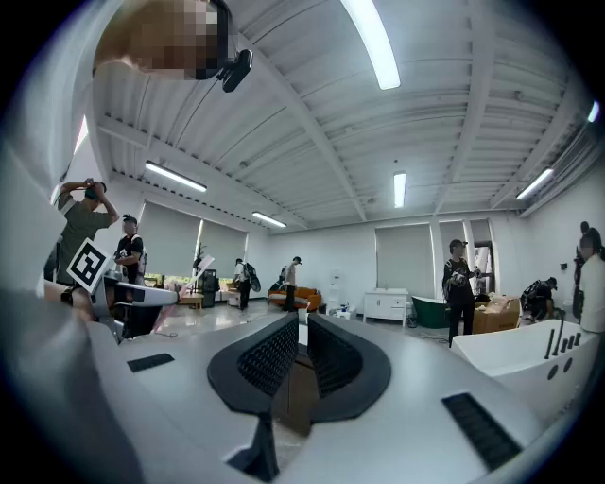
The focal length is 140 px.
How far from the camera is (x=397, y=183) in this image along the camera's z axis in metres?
1.883

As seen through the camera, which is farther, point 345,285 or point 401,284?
point 345,285

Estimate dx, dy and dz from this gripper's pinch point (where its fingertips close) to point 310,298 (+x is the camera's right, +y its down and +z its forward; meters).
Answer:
(0.115, 1.478, 3.615)

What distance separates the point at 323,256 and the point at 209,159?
12.360 feet

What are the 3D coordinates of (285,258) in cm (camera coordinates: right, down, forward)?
(-78.2, 59.7, 509.9)

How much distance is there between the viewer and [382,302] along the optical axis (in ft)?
9.335

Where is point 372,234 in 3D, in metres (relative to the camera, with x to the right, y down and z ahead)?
(1.879, -0.205, 3.814)

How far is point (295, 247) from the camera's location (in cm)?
497.7

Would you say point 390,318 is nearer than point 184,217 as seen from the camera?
Yes

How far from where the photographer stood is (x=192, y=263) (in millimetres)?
3362

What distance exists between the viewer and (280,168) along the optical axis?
2240 mm

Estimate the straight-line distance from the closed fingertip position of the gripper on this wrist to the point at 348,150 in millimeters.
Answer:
2242

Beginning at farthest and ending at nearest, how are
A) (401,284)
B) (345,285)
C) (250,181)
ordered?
(345,285)
(401,284)
(250,181)

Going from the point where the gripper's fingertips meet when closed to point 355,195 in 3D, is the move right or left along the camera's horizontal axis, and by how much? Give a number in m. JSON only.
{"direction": "right", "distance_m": 1.010}

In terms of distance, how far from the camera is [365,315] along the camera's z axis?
9.791 feet

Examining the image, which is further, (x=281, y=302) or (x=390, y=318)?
(x=281, y=302)

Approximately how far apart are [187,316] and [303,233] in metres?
4.020

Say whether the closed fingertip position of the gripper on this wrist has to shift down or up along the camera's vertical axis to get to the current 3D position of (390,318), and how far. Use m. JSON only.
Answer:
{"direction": "down", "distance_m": 1.638}

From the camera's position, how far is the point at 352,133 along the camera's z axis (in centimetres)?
147.3

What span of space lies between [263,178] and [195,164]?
123.0 centimetres

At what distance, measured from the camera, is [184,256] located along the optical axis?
3206mm

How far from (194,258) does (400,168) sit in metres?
5.235

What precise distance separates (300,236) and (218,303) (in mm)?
3367

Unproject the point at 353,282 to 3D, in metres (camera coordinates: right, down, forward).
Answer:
(1.298, 1.120, 3.789)

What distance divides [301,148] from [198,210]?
347.3cm

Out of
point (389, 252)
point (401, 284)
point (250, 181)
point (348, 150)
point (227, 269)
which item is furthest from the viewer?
point (227, 269)

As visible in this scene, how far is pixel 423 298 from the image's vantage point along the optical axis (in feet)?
8.611
